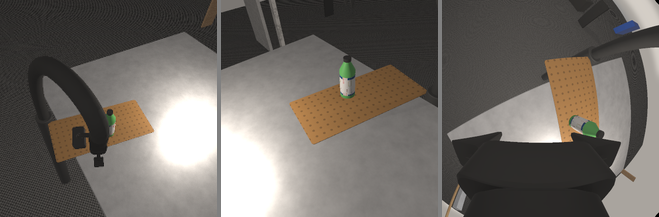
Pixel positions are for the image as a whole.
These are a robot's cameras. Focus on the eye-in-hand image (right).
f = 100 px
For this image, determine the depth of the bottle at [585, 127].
Approx. 33.4 cm.

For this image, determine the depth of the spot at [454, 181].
Approx. 93.9 cm.

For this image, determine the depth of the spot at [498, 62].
Approx. 104.5 cm.

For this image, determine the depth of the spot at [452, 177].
Approx. 92.1 cm.

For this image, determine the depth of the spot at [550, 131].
Approx. 42.1 cm.

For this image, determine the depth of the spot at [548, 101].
Approx. 39.7 cm.

